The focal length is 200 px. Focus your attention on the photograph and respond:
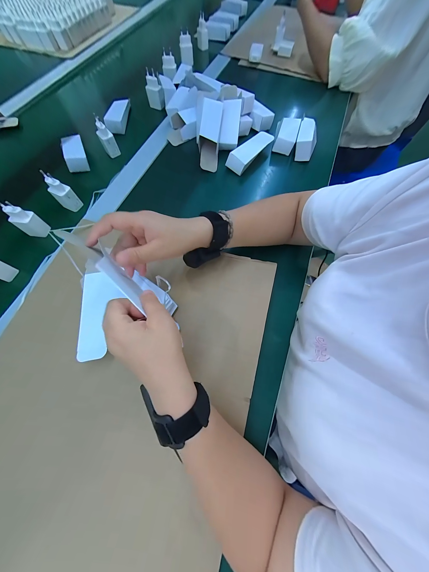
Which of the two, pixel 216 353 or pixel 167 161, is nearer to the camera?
pixel 216 353

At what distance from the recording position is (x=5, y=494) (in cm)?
39.2

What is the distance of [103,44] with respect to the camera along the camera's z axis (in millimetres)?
814

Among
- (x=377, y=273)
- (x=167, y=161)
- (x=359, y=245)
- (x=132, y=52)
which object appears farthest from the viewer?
(x=132, y=52)

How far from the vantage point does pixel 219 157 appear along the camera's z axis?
1.486 ft

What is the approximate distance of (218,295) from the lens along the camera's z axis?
13.55 inches

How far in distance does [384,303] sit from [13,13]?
1.322 metres

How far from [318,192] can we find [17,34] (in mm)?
1207

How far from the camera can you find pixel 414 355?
136mm

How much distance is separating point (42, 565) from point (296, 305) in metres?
0.458

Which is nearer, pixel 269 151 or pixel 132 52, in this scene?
pixel 269 151

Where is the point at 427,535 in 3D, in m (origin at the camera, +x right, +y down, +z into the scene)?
(0.108, 0.125, 0.098)

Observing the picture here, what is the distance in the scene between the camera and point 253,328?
329 millimetres

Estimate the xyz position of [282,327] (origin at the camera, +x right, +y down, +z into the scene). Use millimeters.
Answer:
(112, 70, 325)

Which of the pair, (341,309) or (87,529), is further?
(87,529)

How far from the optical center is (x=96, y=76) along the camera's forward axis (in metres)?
0.808

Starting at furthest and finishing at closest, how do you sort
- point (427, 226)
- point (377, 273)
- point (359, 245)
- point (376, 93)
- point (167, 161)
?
point (376, 93), point (167, 161), point (359, 245), point (377, 273), point (427, 226)

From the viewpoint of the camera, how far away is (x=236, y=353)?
312 millimetres

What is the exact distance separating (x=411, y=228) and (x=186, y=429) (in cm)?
26.7

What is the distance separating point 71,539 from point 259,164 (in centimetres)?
72.9

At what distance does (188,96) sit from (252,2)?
91.1 cm

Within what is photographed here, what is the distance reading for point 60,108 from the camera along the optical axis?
32.67 inches

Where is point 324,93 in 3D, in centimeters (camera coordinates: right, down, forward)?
(33.4, -58.5, 59.4)
